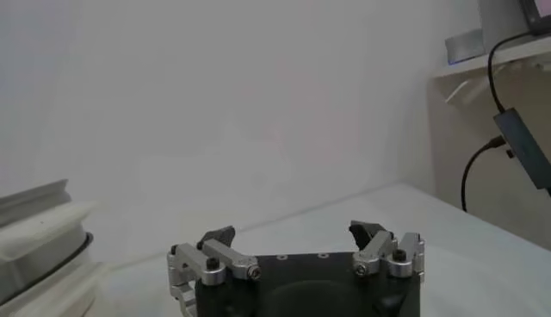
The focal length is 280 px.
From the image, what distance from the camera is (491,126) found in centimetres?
57.5

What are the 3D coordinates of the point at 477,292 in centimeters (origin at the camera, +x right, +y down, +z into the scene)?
(18.6, 11.9, 26.1)

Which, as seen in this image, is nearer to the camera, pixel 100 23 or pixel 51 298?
pixel 51 298

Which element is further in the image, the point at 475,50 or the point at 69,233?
the point at 475,50

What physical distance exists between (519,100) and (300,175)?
1.457ft

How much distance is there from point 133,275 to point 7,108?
0.43m

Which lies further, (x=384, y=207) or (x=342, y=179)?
(x=342, y=179)

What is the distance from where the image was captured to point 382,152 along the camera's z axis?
2.007ft

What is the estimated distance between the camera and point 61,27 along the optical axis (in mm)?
562

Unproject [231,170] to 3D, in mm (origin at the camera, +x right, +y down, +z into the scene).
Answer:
(-101, 15, 616)

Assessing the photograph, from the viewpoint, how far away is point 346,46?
566 millimetres

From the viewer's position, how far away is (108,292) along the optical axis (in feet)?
1.74

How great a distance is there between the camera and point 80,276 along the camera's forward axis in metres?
0.25

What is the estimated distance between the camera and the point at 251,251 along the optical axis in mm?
511

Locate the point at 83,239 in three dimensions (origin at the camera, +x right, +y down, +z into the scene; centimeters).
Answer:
(-21.2, 8.2, 30.5)

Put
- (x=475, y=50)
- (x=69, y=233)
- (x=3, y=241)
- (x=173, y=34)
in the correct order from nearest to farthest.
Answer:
(x=3, y=241)
(x=69, y=233)
(x=475, y=50)
(x=173, y=34)

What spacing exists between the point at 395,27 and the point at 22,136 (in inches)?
31.38

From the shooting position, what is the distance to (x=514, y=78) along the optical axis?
0.53 m

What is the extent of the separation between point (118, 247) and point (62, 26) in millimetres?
480

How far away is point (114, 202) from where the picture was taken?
0.62m

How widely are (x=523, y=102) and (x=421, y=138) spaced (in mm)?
186

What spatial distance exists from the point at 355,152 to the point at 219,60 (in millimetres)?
339

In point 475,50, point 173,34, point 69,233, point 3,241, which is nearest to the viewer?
point 3,241
